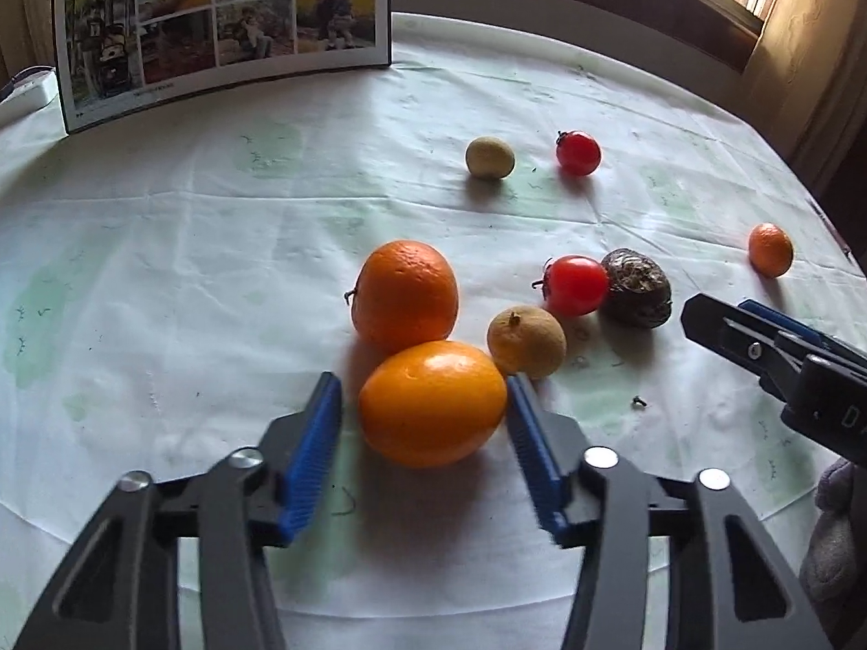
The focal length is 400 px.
Question: If x were measured leftward from the right edge, which of the dark round fruit seen at x=638, y=298 and the image centre would have the higher x, the object or the centre?
Answer: The centre.

Question: If the photo were cut along a vertical line running between the orange seen at x=433, y=400 and the dark round fruit seen at x=638, y=298, which piece would hold the orange seen at x=433, y=400, the left or right one?
Answer: Left.

Question: Considering only the orange seen at x=433, y=400 and the dark round fruit seen at x=638, y=298, is the orange seen at x=433, y=400 in the background or the foreground?
Answer: The foreground.

